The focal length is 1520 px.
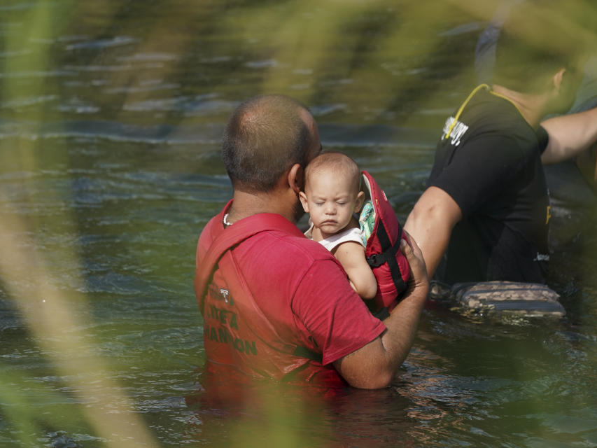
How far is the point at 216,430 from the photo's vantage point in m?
5.62

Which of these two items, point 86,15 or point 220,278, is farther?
point 220,278

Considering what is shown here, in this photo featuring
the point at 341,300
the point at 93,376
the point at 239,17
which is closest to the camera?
the point at 239,17

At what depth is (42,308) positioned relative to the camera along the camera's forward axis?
6.34 ft

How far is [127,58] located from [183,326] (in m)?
7.65

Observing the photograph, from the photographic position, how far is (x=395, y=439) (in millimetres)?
5875

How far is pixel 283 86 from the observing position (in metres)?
1.67

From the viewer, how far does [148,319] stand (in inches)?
380

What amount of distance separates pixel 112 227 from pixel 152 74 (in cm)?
1175

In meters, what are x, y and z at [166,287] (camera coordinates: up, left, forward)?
(-0.45, 0.94, 10.91)

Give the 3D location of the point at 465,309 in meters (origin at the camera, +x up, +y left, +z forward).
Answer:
(-0.52, -1.01, 9.22)

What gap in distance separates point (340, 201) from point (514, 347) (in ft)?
9.20

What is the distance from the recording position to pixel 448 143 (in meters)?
8.88

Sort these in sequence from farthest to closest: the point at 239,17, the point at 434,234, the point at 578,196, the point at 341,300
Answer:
the point at 578,196 > the point at 434,234 > the point at 341,300 > the point at 239,17

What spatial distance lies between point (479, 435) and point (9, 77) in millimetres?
4824

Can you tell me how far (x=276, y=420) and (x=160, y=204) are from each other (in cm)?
1267

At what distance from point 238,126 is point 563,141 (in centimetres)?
423

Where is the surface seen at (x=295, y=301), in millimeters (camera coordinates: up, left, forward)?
(-274, 10, 5387)

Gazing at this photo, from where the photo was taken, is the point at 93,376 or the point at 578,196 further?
the point at 578,196

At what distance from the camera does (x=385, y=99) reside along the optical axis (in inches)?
68.0

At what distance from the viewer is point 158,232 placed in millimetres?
12778

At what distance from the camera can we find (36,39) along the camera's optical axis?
1.45m

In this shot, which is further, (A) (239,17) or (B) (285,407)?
(B) (285,407)
